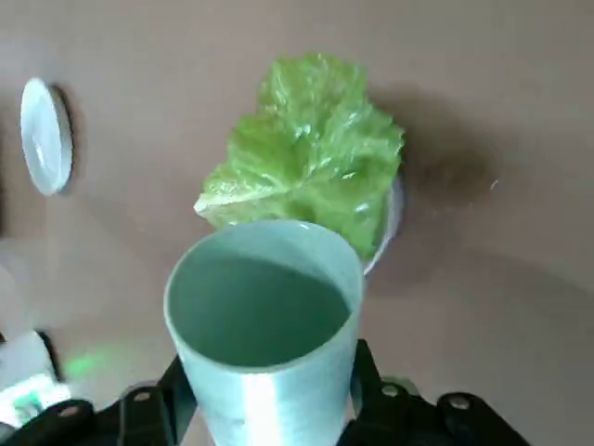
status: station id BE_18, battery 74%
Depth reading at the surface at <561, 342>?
200 mm
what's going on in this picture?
a robot gripper is holding a cup over a brownish surface, with a leafy green piece of lettuce just beyond it and a small white oval object off to the side.
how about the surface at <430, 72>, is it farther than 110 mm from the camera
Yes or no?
yes
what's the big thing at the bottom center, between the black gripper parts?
a pale mint-green cup
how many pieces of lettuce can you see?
there's one piece of lettuce.
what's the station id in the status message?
the station id is BE_18.
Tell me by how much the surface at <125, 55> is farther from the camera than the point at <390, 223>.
225 mm
